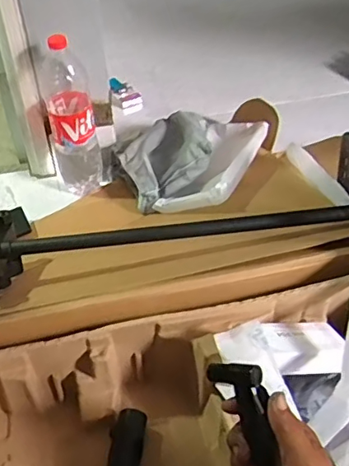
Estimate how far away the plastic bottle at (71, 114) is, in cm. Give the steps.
Edges: (52, 34), (84, 195)
Actual size ≈ 31.0 cm
Size in the image = √((84 − 52)² + (195 − 34)²) = 164 px
Focal length ≈ 540 px
Depth = focal length × actual size ÷ size in the image = 540 × 31.0 ÷ 164 = 102.1 cm
